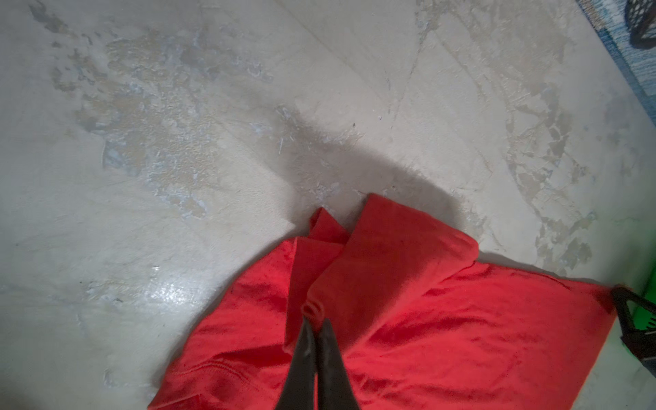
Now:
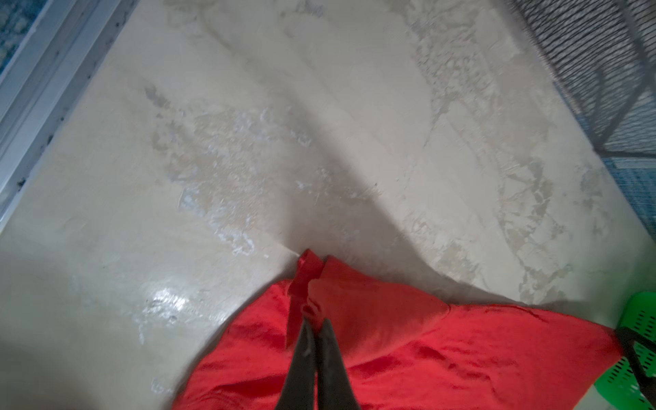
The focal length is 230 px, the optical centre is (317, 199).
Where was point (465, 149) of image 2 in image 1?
[462, 75]
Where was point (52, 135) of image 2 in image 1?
out of view
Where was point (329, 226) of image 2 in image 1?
[300, 179]
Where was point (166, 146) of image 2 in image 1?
[73, 85]
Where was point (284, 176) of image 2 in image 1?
[234, 119]
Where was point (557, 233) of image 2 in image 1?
[578, 176]
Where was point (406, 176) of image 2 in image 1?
[391, 113]
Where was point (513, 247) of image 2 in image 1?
[527, 195]
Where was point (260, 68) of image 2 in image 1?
out of view
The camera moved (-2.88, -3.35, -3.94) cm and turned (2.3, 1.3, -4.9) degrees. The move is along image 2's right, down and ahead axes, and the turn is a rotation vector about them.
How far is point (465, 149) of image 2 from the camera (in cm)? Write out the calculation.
In image 1: (462, 75)
Lens distortion: small, but non-square pixels can throw off triangulation
Depth ≈ 25.8 cm
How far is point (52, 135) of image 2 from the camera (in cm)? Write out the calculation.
In image 1: out of view, so can't triangulate
Depth ≈ 15.9 cm
